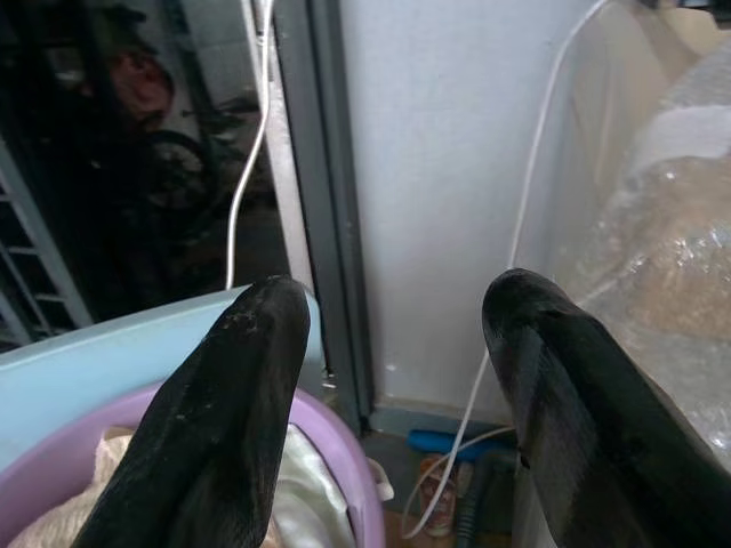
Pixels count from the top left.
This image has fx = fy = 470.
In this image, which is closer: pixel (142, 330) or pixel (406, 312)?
Pixel (142, 330).
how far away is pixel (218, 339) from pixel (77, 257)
About 117.4 cm.
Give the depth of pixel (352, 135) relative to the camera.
About 71.1 cm.
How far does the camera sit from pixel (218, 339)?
About 7.1 cm.
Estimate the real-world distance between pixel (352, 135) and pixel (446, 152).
About 14.6 cm.
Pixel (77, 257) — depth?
About 105.0 cm.
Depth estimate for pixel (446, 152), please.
About 68.7 cm.
